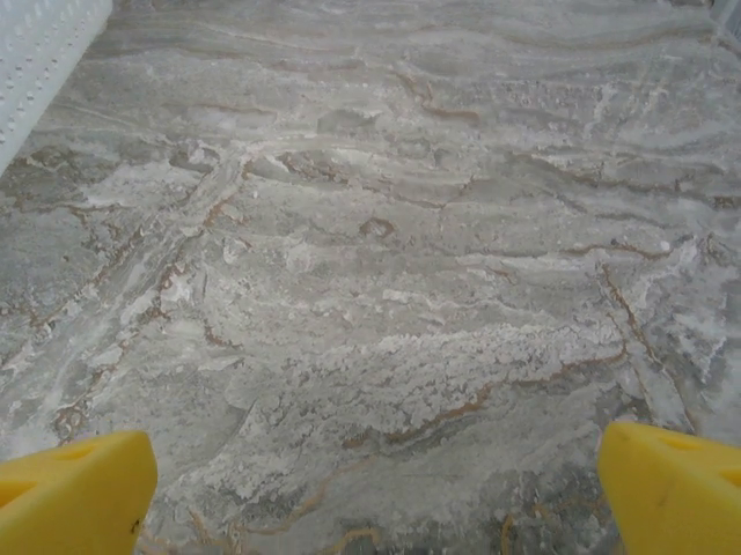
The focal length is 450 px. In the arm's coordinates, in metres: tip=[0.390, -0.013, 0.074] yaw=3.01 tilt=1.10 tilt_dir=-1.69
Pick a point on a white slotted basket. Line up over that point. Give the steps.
White slotted basket: pixel (48, 35)
Where the gripper would land: (380, 505)
Gap right in the picture ≈ -0.166 m
Gap up in the picture ≈ 0.213 m
Picture right, in the arm's axes = (cos(yaw), sin(yaw)) = (cos(3.01), sin(3.01)) = (-0.991, 0.131)
Picture up, in the arm's axes = (-sin(yaw), cos(yaw)) = (-0.131, -0.991)
Move = gap right × picture right + gap up × picture up = -0.166 × (-0.991, 0.131) + 0.213 × (-0.131, -0.991) = (0.137, -0.233) m
Goal = tip + move = (0.390, -0.013) + (0.137, -0.233) = (0.527, -0.246) m
Length of the move = √(0.137² + (-0.233)²) = 0.270 m
Lined up to begin with (within 0.02 m)? 0.270 ≥ 0.02, so no
